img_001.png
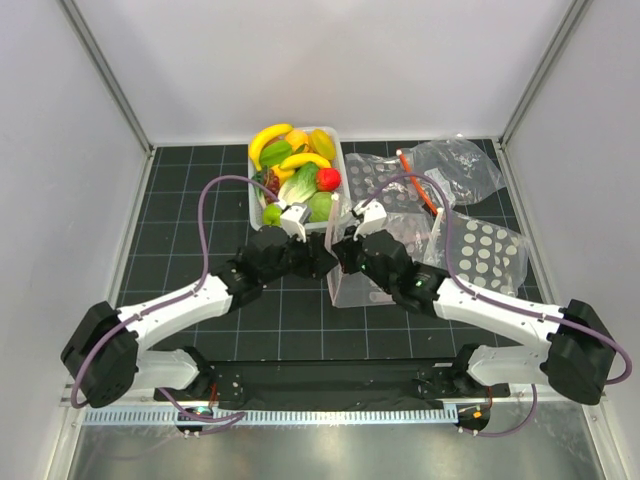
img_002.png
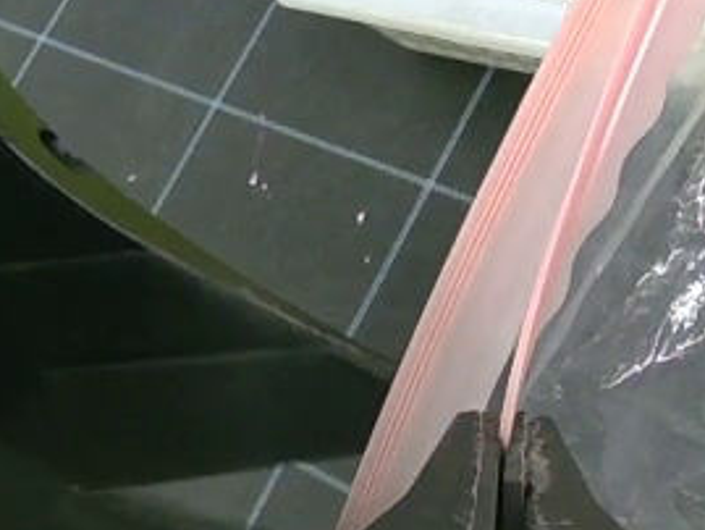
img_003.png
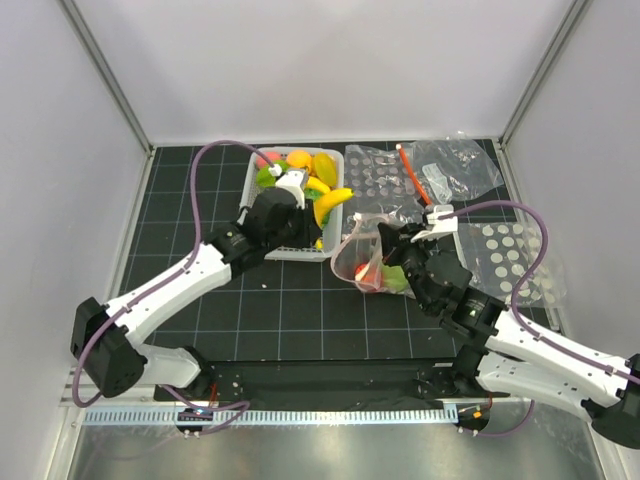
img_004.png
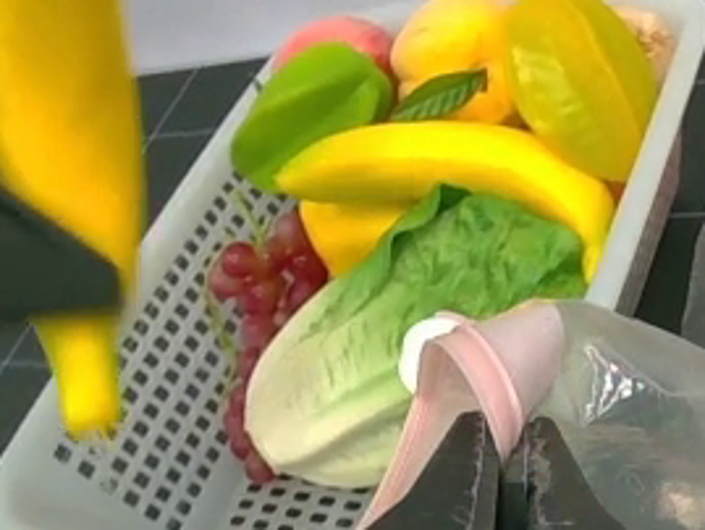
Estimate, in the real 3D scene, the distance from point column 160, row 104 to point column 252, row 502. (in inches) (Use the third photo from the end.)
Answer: 6.8 inches
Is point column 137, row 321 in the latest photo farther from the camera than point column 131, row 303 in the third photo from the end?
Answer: yes
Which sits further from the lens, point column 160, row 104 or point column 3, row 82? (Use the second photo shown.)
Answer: point column 160, row 104
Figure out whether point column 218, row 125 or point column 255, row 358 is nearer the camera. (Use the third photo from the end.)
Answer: point column 255, row 358
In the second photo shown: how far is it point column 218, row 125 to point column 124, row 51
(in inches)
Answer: 2.6 inches
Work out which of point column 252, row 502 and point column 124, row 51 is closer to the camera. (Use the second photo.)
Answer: point column 252, row 502
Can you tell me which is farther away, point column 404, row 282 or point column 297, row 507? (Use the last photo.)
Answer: point column 297, row 507
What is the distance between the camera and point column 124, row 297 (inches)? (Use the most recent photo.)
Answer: 10.4 inches
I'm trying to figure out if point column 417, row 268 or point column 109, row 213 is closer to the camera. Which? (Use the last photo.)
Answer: point column 109, row 213
